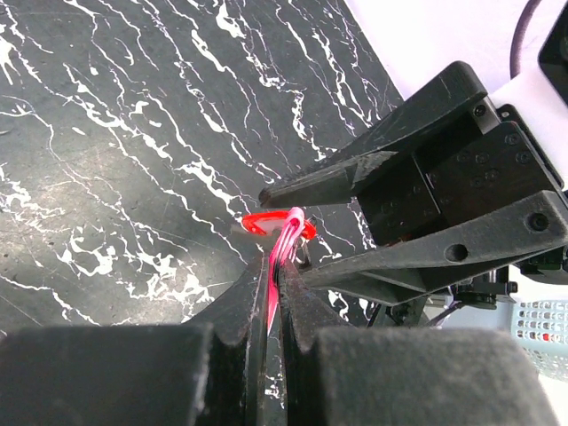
### Does the camera see the point at (197, 235) from a shorter distance than the point at (552, 230)?
no

### How far back from the lens is the point at (415, 96)? A rough figure will do.
18cm

### Relative to the camera, is the point at (144, 69) farther off than the point at (358, 51)?
no

### If I'm looking through this camera, how far away is the point at (139, 105)? A rough figure will do.
33cm

### So how far away from us is the point at (182, 272) in this picture? A rough figure will do.
34cm

